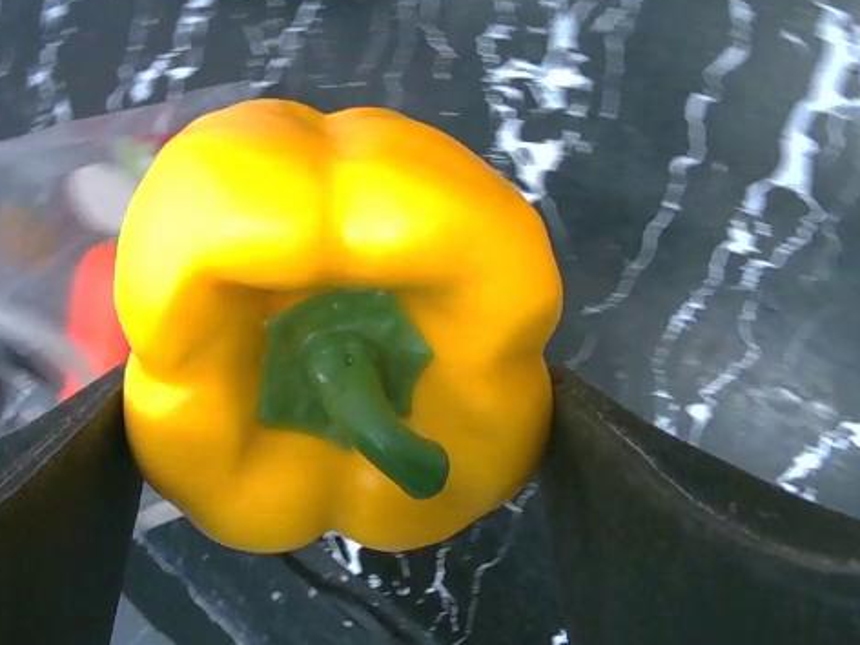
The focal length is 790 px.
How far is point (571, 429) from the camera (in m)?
0.121
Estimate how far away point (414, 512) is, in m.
0.126
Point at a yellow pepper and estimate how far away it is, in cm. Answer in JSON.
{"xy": [337, 276], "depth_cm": 10.6}
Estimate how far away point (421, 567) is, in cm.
40.0
